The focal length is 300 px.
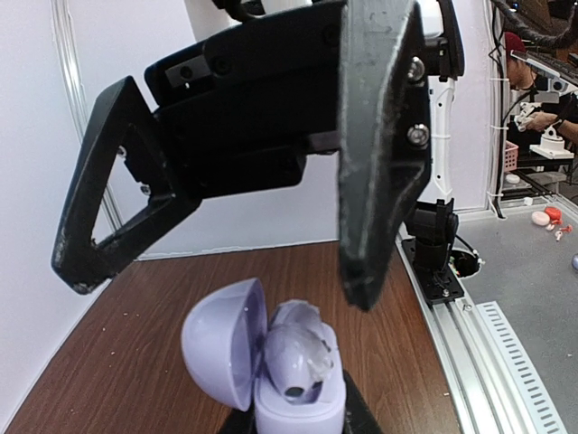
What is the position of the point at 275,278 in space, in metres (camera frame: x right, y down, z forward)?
(-0.042, 0.102, 0.598)

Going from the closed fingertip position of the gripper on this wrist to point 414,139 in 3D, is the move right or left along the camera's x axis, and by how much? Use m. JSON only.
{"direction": "right", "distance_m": 0.035}

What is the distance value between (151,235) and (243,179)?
0.149 ft

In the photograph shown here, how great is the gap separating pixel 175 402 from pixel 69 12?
0.930 m

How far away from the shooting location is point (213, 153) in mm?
123

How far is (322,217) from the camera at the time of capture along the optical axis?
720 mm

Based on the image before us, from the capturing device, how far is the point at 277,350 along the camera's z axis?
0.065 m

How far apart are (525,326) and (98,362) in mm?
714

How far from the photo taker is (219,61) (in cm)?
9.2

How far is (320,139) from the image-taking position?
0.120 metres

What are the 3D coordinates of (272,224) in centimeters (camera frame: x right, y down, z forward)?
(-6.1, -0.4, 73.6)

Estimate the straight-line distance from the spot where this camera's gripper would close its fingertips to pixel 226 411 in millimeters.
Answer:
324

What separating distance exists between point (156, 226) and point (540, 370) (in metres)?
0.459

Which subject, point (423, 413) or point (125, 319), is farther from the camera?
point (125, 319)

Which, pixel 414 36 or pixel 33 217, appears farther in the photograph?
pixel 33 217

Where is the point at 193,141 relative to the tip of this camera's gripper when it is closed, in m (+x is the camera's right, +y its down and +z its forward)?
(-0.045, -0.089, 0.027)

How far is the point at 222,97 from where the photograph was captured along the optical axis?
10.4 cm

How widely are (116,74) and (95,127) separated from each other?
71.8 centimetres

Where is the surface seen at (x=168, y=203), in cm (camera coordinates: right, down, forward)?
(-5.1, -0.9, 11.4)

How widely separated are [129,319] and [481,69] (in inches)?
36.69

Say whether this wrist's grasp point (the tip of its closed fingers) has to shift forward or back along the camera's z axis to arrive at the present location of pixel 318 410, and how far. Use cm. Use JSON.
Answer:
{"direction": "back", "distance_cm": 3.8}

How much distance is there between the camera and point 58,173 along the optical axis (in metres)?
0.563

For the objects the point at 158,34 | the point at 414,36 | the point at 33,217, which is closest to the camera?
the point at 414,36

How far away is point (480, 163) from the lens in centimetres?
63.8

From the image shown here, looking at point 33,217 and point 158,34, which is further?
point 158,34

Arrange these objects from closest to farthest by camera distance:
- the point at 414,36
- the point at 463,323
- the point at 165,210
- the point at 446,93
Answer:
the point at 414,36
the point at 165,210
the point at 446,93
the point at 463,323

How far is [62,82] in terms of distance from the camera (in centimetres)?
56.1
